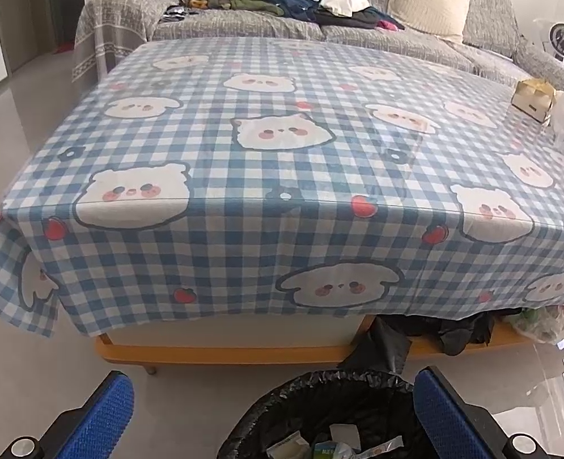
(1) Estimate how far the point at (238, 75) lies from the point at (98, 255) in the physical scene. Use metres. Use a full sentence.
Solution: Between the point at (98, 255) and the point at (238, 75), the distance is 0.342 meters.
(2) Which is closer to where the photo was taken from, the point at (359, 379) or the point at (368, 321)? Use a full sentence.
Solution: Of the two, the point at (359, 379) and the point at (368, 321), the one nearest the camera is the point at (359, 379).
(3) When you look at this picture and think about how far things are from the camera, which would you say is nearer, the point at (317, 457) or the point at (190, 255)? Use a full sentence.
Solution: Depth-wise, of the point at (317, 457) and the point at (190, 255), the nearer is the point at (190, 255).
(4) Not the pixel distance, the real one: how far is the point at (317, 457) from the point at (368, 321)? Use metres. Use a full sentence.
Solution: As the crow flies, the point at (317, 457) to the point at (368, 321) is 0.207 meters.
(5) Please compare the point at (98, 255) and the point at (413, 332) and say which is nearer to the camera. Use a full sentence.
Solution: Weighing the point at (98, 255) against the point at (413, 332) for camera distance, the nearer is the point at (98, 255).
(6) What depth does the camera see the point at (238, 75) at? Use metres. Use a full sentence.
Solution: From the look of it, the point at (238, 75) is 0.491 meters from the camera.
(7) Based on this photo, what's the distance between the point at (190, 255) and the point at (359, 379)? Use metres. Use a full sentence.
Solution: The distance from the point at (190, 255) to the point at (359, 379) is 0.239 meters.
